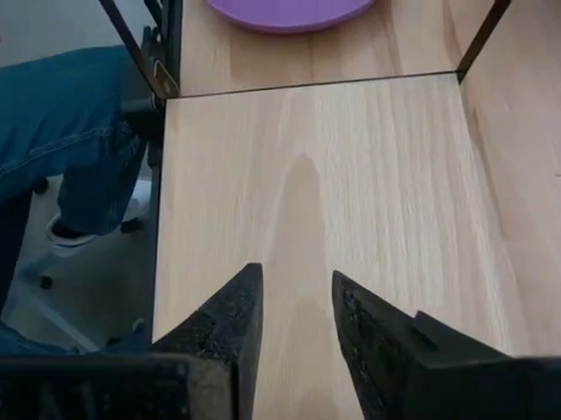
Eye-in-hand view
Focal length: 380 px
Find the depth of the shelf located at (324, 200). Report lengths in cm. 23.6 cm.
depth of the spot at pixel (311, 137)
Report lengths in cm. 25.0 cm.
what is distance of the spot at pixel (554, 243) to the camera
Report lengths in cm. 26.2 cm.
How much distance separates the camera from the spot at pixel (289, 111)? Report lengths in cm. 25.7 cm.
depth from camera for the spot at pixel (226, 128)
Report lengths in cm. 25.6 cm.
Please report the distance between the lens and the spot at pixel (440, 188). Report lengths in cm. 23.2 cm.
